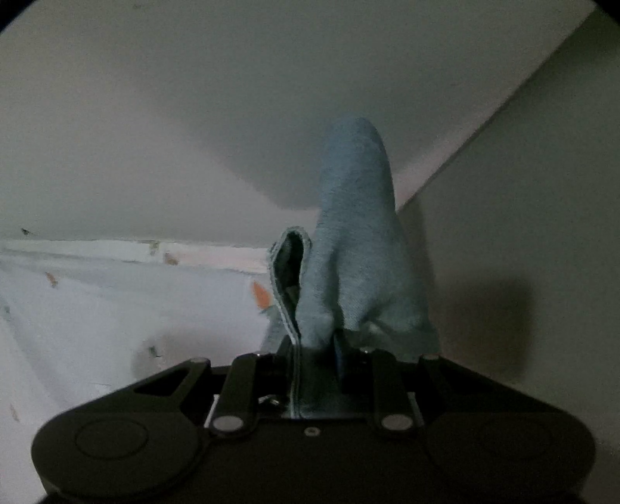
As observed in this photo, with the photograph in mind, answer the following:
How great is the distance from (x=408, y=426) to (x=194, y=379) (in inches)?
2.38

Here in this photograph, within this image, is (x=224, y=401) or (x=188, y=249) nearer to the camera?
(x=224, y=401)

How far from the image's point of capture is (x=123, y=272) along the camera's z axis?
1.803 feet

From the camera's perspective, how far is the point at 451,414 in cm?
5.5

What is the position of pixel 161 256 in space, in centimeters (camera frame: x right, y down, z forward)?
(-33.9, -2.9, 57.0)

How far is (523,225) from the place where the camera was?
241 millimetres

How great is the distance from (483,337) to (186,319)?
1.732ft

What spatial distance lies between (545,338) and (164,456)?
29.5 centimetres

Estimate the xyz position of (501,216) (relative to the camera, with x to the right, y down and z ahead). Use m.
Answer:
(0.211, -0.060, 0.276)

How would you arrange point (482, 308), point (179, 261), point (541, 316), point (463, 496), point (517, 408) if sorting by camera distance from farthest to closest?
point (179, 261) → point (482, 308) → point (541, 316) → point (517, 408) → point (463, 496)

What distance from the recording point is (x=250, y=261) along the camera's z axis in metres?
0.59

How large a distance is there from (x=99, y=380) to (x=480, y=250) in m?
0.78

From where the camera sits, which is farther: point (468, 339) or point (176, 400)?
point (468, 339)

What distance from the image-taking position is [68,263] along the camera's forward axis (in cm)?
53.3

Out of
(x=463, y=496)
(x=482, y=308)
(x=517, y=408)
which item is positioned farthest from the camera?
(x=482, y=308)

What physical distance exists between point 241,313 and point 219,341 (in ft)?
0.24

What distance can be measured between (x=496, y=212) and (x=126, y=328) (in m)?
0.70

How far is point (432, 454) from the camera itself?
1.74 inches

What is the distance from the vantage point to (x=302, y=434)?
0.177 feet

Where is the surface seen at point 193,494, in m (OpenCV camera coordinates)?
(-0.021, 0.038, 0.035)

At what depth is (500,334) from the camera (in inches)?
10.55

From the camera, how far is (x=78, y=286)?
0.53 metres

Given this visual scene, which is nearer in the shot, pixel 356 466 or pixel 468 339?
pixel 356 466
